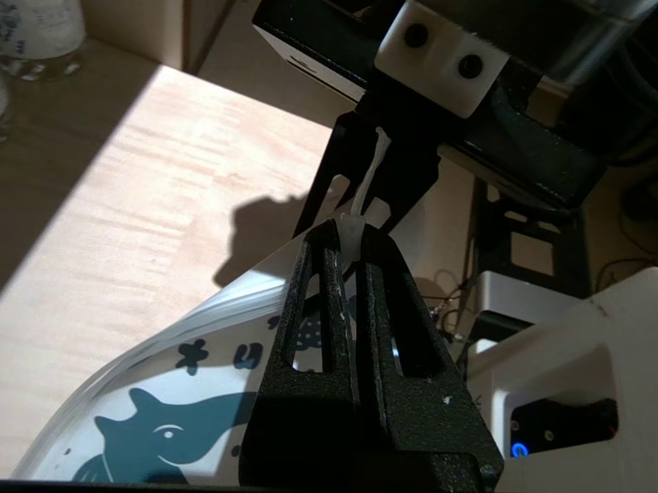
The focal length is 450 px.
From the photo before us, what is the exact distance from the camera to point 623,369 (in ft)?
0.92

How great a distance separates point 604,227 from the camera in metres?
1.45

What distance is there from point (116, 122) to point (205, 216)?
9.7cm

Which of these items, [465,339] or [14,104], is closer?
[14,104]

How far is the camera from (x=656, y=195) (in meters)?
1.51

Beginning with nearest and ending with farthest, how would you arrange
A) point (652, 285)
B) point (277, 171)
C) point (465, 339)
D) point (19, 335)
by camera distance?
point (19, 335)
point (652, 285)
point (277, 171)
point (465, 339)

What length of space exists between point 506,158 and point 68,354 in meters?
0.23

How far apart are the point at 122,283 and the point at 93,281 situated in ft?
0.05

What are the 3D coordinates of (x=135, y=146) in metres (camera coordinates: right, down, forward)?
(-0.135, -0.070, 0.307)

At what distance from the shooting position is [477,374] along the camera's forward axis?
44.4cm

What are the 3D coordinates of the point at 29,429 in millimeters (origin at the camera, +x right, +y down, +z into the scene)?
(-147, 90, 209)

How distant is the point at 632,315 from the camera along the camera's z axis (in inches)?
11.22

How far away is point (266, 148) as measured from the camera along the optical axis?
34.3 cm

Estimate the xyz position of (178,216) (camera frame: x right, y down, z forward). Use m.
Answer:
(-0.100, -0.020, 0.292)

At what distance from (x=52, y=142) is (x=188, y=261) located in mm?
124

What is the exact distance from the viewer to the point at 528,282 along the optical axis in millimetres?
526

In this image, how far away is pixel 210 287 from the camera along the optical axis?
0.28 meters

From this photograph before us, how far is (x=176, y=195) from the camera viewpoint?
299 mm

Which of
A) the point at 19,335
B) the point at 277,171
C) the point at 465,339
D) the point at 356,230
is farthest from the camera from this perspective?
the point at 465,339

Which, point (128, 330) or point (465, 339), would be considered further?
point (465, 339)

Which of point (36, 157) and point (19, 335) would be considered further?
point (36, 157)

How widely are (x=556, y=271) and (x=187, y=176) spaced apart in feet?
1.48

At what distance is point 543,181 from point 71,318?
242 mm
